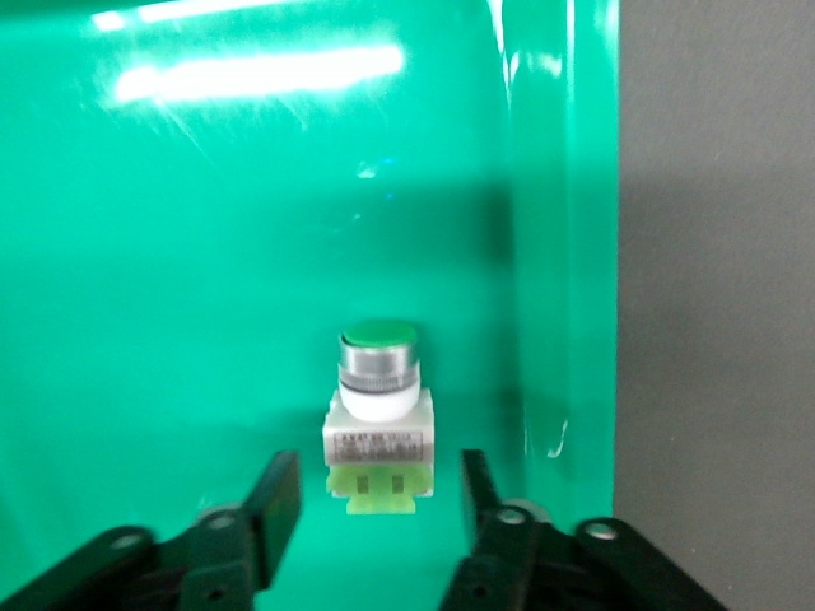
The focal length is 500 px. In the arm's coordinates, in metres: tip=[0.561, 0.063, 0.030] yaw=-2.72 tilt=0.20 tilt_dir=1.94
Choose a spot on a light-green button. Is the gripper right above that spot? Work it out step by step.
Light-green button: at (376, 405)
Where the gripper would land: (381, 484)
Error right in the picture ~ -0.001 m
Error up in the picture ~ 0.029 m
Picture right, in the arm's axes = (cos(yaw), sin(yaw)) = (cos(-2.72), sin(-2.72)) = (-0.912, -0.409)
Picture up, in the arm's axes = (-sin(yaw), cos(yaw)) = (0.409, -0.912)
Move = error right * picture right + error up * picture up = -0.001 * (-0.912, -0.409) + 0.029 * (0.409, -0.912) = (0.013, -0.026) m
Target = tip + move = (0.561, 0.063) + (0.013, -0.026) = (0.574, 0.037) m
Length of the move = sqrt(0.013**2 + (-0.026)**2) = 0.029 m
Lined up (within 0.02 m)? 0.029 >= 0.02, so no
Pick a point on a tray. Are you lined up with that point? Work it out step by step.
Tray: at (191, 253)
Where the gripper would land: (381, 484)
Error right in the picture ~ -0.065 m
Error up in the picture ~ 0.077 m
Picture right, in the arm's axes = (cos(yaw), sin(yaw)) = (cos(-2.72), sin(-2.72)) = (-0.912, -0.409)
Picture up, in the arm's axes = (-sin(yaw), cos(yaw)) = (0.409, -0.912)
Move = error right * picture right + error up * picture up = -0.065 * (-0.912, -0.409) + 0.077 * (0.409, -0.912) = (0.091, -0.044) m
Target = tip + move = (0.561, 0.063) + (0.091, -0.044) = (0.652, 0.019) m
Length of the move = sqrt(0.091**2 + (-0.044)**2) = 0.101 m
Lined up (within 0.02 m)? 0.101 >= 0.02, so no
